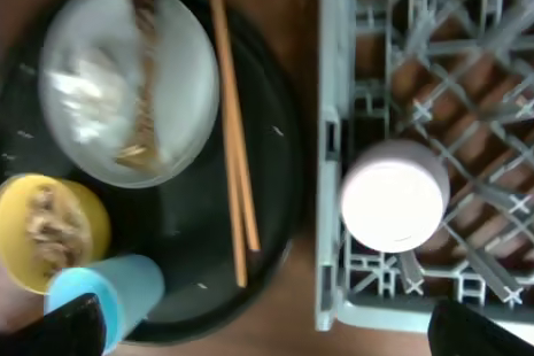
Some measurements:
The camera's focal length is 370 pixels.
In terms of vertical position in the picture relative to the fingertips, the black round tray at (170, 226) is further up.
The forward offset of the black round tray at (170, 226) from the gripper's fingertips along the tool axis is 24.8 centimeters.
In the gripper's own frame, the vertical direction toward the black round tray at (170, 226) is down.
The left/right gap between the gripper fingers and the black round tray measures 9.2 centimeters to the left.
